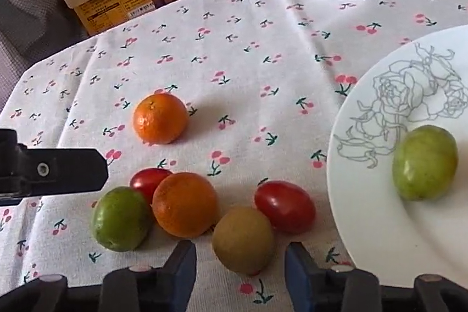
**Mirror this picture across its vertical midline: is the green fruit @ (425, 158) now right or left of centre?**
left

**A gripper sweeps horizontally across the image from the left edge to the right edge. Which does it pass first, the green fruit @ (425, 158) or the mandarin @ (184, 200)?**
the mandarin

